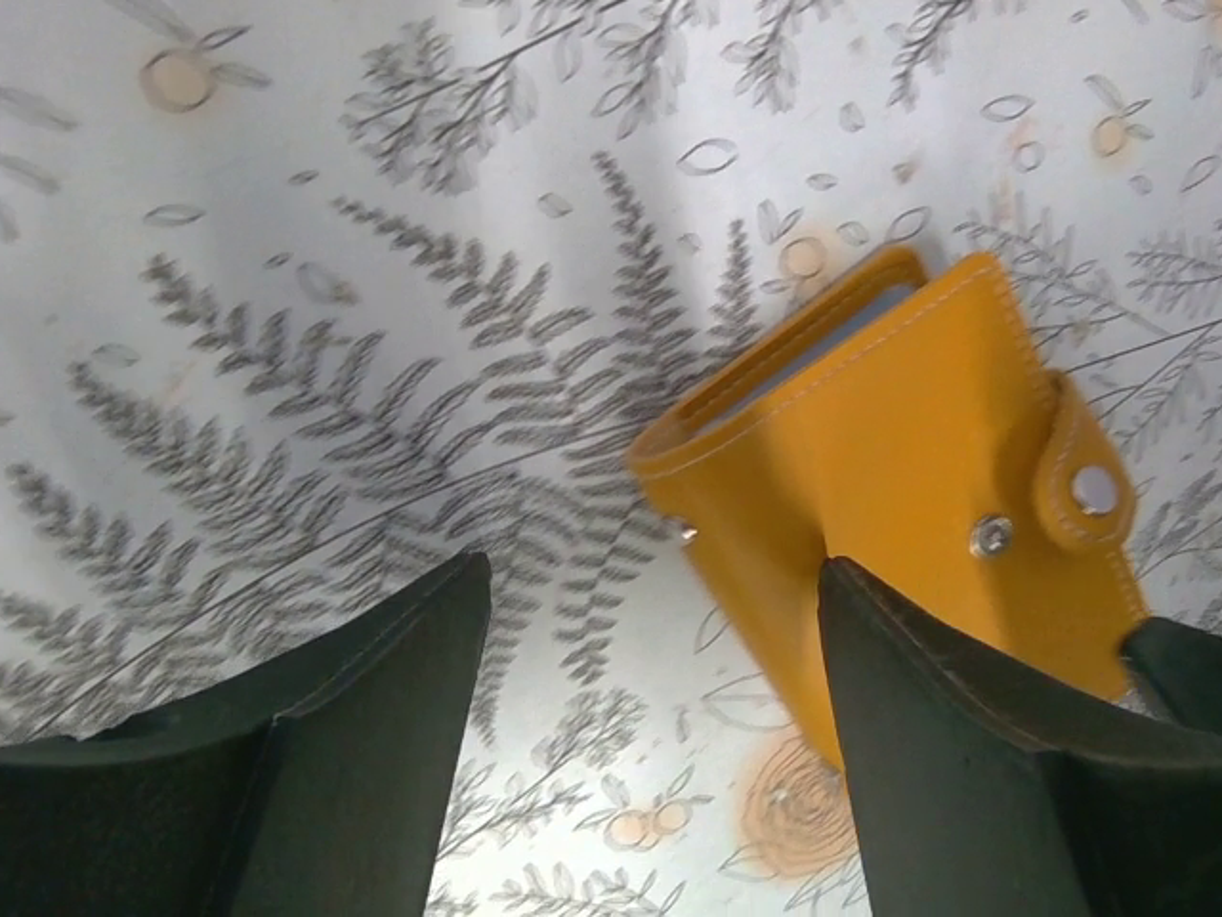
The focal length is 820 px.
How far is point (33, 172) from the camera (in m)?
0.115
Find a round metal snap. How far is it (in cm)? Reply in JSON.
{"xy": [1096, 495], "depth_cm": 16.5}
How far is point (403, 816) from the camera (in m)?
0.104
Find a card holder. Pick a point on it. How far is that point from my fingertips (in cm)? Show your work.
Where the fingertips would meet: pixel (652, 571), depth ≈ 14.9 cm
Card holder: pixel (888, 444), depth ≈ 15.2 cm
Forward = object depth − fingertip depth = 15.2 − 14.9 = 0.3 cm
Right of the fingertips ≈ 4.4 cm
Down from the fingertips ≈ -2.3 cm
Straight-line distance = √(forward² + right² + down²) = √(0.3² + 4.4² + (-2.3)²) = 5.0 cm
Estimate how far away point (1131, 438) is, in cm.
20.1
